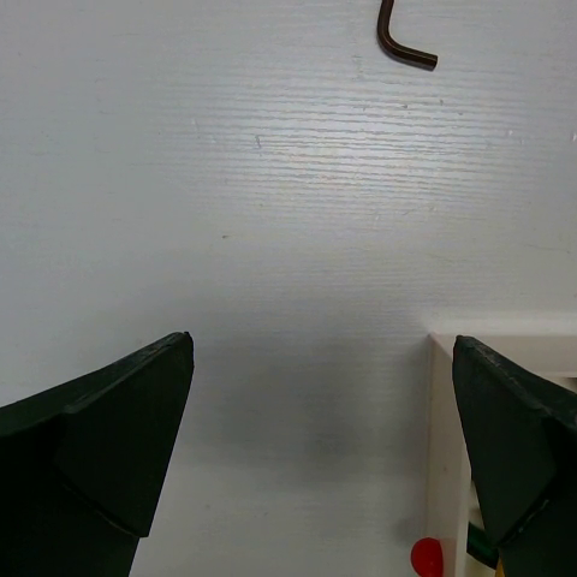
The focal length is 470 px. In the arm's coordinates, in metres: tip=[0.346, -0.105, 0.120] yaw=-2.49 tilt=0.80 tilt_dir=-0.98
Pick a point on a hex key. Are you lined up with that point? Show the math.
Hex key: pixel (406, 54)
Where the gripper would land, going straight down: (317, 305)
Error right in the image ≈ 0.045 m
Error up in the image ≈ 0.130 m
Image right, in the arm's axes = (cos(yaw), sin(yaw)) = (cos(-2.49), sin(-2.49)) = (-0.795, -0.606)
Image up, in the arm's axes = (-sin(yaw), cos(yaw)) = (0.606, -0.795)
Move = error right × image right + error up × image up = 0.045 × (-0.795, -0.606) + 0.130 × (0.606, -0.795) = (0.043, -0.131) m
Goal = tip + move = (0.346, -0.105) + (0.043, -0.131) = (0.389, -0.236) m
Length of the move = √(0.043² + (-0.131)²) = 0.138 m
Lined up (within 0.02 m)? 0.138 ≥ 0.02, so no
